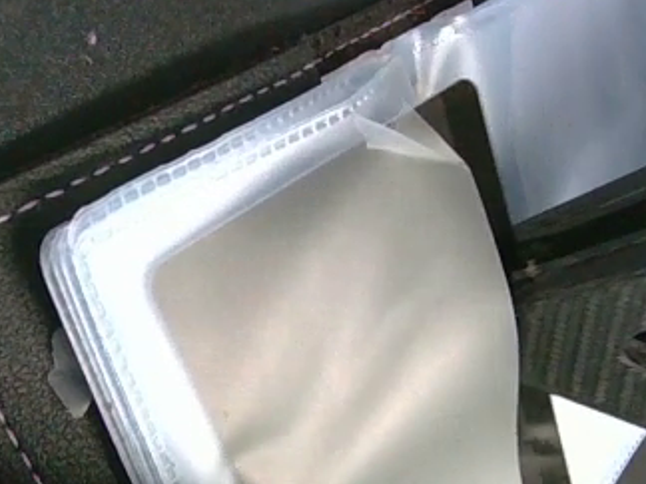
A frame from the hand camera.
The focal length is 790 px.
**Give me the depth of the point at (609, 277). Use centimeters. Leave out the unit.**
10.6

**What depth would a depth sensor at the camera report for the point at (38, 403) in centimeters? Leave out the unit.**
8.0

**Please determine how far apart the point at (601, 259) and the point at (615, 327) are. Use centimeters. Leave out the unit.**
1.0

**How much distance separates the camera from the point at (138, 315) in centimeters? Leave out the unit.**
8.0

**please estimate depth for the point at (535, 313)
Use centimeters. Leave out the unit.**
11.2

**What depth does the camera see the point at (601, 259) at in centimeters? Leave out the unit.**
11.2

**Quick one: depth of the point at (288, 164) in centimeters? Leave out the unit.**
9.3

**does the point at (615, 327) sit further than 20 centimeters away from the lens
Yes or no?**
no

